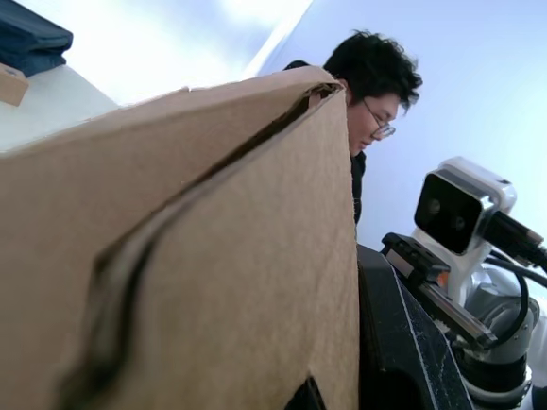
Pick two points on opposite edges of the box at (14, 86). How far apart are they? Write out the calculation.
True span ≈ 4.7 cm
Endpoints: (14, 69), (14, 105)
Span in pixels = 105 - 69 = 36 px
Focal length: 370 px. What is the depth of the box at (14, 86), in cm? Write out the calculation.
Distance from the camera = focal length · true span / span in pixels = 370 · 4.7 / 36 = 48.3 cm
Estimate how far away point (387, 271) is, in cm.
7.4
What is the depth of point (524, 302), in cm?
28.7
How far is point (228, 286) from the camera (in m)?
0.05
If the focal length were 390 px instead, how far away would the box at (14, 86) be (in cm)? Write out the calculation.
Distance from the camera = focal length · true span / span in pixels = 390 · 4.7 / 36 = 50.9 cm
